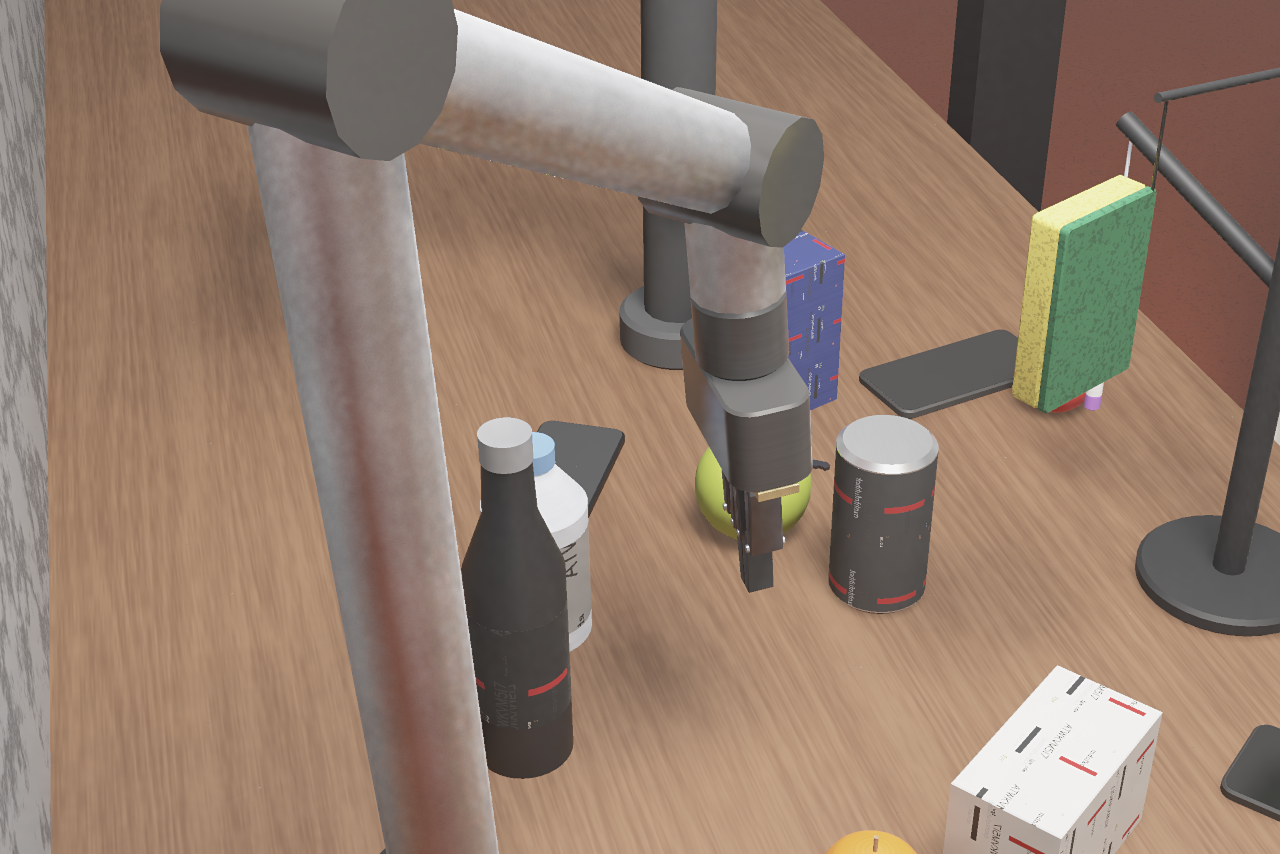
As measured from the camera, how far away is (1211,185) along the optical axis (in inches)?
142.49

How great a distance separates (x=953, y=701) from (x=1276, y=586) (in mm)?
248

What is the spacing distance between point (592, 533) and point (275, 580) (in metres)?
0.225

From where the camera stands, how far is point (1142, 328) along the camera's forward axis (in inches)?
59.79

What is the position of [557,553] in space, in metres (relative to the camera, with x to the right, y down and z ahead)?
(-0.047, 0.072, 1.025)

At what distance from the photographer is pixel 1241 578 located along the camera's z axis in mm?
1214

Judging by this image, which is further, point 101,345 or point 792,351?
point 101,345

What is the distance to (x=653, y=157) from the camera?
0.766 meters

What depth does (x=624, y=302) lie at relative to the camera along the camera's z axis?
149.7 cm

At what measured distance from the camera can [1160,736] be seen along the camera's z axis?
1.108m

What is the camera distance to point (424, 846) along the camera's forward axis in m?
0.783

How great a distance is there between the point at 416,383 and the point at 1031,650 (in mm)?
646

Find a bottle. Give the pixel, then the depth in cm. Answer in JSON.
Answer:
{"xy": [517, 613], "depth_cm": 101.4}

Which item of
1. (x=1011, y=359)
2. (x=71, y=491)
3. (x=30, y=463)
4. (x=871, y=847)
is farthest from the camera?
(x=1011, y=359)

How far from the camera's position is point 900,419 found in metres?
1.186

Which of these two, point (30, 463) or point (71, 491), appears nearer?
point (30, 463)

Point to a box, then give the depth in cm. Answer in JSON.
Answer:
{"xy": [1057, 774], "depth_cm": 96.4}

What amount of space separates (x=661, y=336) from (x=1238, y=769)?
581 mm

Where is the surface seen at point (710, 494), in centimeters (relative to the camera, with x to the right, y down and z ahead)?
(4.9, 4.7, 124.6)
